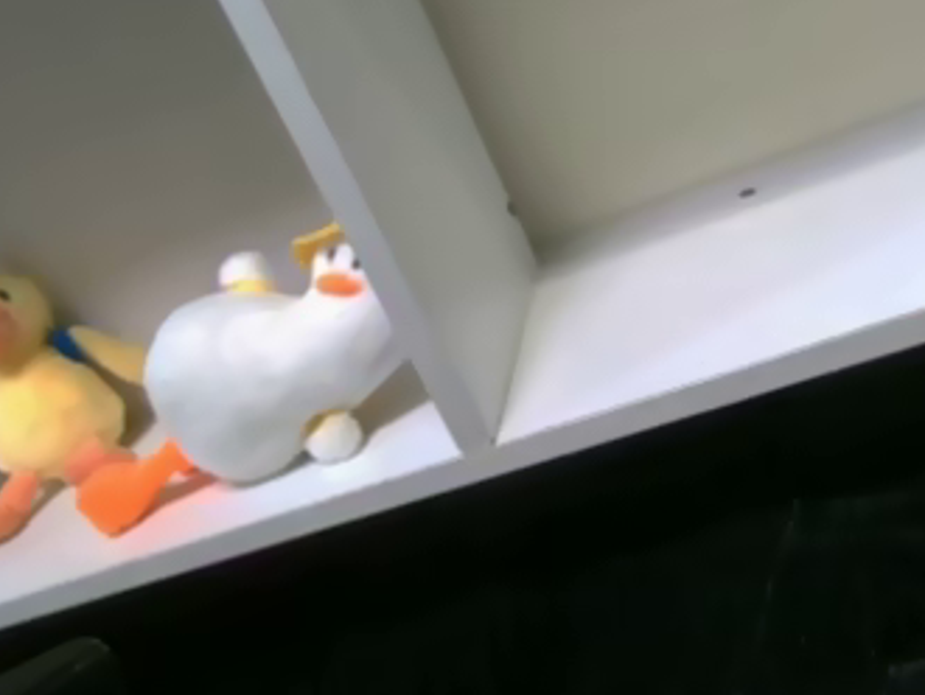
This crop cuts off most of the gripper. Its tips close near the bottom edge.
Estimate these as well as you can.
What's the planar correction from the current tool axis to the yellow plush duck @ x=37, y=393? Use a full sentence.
The sideways and vertical offset from the gripper's axis to the yellow plush duck @ x=37, y=393 is 10.4 inches to the left and 5.6 inches down.
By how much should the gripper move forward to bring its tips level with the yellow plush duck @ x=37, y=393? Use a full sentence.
The approach-axis offset between the TCP and the yellow plush duck @ x=37, y=393 is 12.3 inches.
